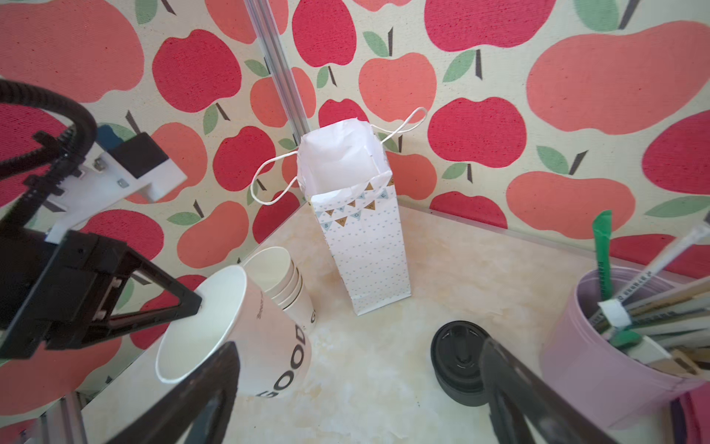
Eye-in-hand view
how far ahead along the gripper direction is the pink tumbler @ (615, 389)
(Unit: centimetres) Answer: The pink tumbler @ (615, 389): 9.8 cm.
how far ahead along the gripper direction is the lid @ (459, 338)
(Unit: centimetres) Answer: The lid @ (459, 338): 18.3 cm.
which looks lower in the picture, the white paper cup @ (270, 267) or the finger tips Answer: The finger tips are lower in the picture.
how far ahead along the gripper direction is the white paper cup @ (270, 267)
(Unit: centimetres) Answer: The white paper cup @ (270, 267): 27.1 cm.
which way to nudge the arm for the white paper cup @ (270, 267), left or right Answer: From what I can see, left.
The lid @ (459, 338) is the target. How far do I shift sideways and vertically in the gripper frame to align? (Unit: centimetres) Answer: The sideways and vertical offset from the gripper's axis to the lid @ (459, 338) is 14.6 cm to the right and 21.8 cm down.
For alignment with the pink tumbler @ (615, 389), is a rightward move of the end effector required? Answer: yes
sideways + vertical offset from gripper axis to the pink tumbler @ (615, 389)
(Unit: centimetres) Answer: Aligning the claw with the pink tumbler @ (615, 389) in the gripper's own frame takes 27.3 cm to the right and 18.4 cm down.
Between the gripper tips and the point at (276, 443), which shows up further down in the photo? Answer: In the photo, the point at (276, 443) appears further down.
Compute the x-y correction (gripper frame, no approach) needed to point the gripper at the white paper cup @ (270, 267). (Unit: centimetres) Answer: You'd move 14.7 cm to the left and 17.0 cm down.
